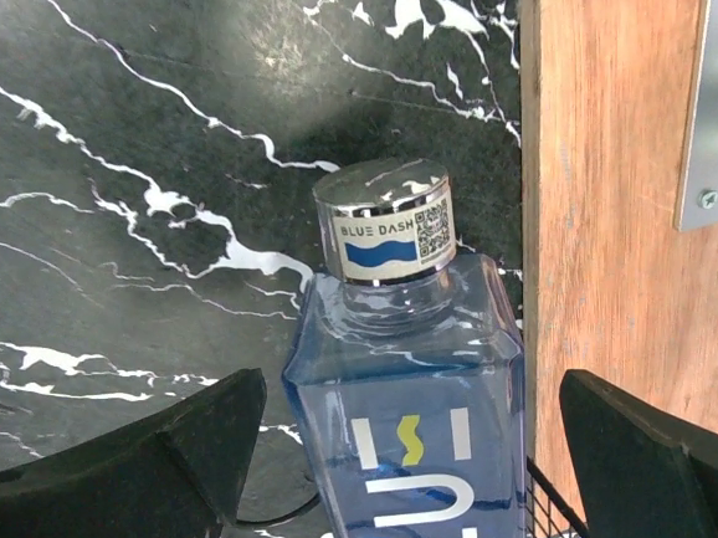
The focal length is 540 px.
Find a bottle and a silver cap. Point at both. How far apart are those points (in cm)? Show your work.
Bottle: pixel (403, 369), depth ≈ 12.8 cm
Silver cap: pixel (384, 199), depth ≈ 12.0 cm
Gap across the image ≈ 3.9 cm
Depth gap = 12.8 − 12.0 = 0.8 cm
Distance = √(gap across the image² + depth gap²) = √(3.9² + 0.8²) = 4.0 cm
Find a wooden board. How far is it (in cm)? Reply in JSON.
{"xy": [711, 316], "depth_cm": 26.0}
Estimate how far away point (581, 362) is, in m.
0.244
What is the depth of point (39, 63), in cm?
14.0
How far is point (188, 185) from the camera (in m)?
0.166
